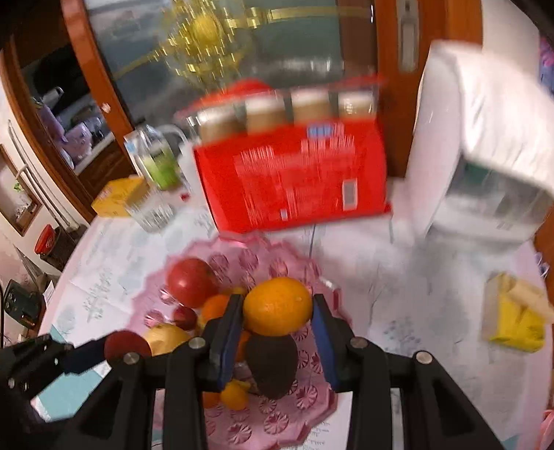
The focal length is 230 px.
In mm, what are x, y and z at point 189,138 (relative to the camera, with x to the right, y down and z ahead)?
(-163, -164, 375)

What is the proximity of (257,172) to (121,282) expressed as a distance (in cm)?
33.7

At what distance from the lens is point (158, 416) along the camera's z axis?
0.15 m

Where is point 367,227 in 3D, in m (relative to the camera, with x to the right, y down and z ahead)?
(0.148, 0.003, 0.347)

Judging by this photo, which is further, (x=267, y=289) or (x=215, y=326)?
(x=267, y=289)

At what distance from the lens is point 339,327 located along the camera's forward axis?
0.291 ft

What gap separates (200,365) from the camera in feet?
0.22

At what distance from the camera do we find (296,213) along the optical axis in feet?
1.08

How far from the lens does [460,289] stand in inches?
9.64

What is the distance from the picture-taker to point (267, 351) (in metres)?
0.20

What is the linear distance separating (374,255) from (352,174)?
4.89 inches

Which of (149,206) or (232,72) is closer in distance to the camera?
(232,72)

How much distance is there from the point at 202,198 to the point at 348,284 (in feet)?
1.10

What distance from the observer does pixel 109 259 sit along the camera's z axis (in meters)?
0.40

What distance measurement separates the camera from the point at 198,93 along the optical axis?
41.9cm

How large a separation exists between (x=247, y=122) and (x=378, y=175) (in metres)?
0.20

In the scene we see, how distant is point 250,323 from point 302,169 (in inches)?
9.22

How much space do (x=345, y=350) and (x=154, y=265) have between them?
0.39m

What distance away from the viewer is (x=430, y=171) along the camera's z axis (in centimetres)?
23.8

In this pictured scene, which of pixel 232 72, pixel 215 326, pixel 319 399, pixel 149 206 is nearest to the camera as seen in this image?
pixel 215 326

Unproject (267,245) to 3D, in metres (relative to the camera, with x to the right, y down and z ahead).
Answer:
(-0.012, 0.026, 0.279)

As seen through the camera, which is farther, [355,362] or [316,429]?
[316,429]

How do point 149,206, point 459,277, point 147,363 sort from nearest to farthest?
1. point 147,363
2. point 459,277
3. point 149,206
